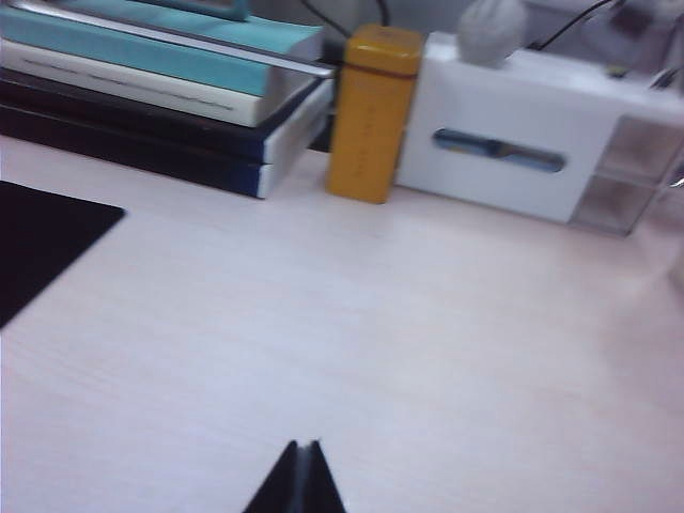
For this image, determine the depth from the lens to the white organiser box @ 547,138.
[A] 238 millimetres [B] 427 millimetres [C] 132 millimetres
B
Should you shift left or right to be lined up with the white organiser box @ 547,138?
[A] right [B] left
A
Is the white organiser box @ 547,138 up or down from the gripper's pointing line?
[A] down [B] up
A
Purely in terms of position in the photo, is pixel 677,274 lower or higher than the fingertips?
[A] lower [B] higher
B
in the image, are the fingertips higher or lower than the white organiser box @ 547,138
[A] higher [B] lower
B
